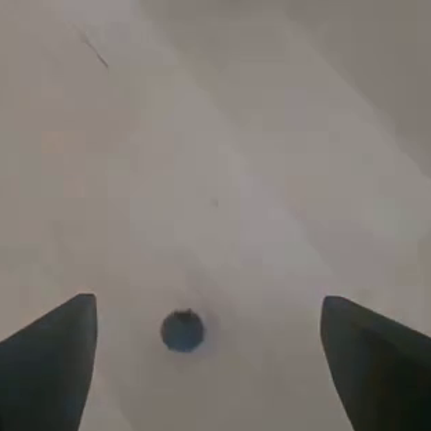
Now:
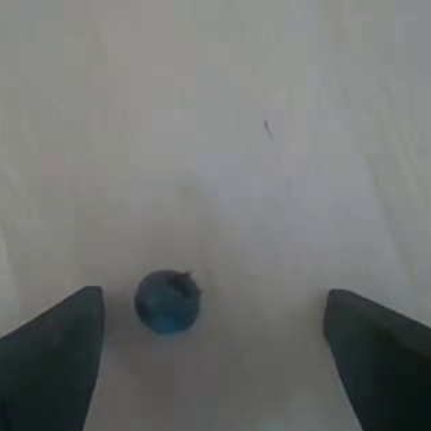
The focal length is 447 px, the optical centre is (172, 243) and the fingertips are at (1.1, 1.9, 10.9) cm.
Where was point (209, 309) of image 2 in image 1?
[213, 329]
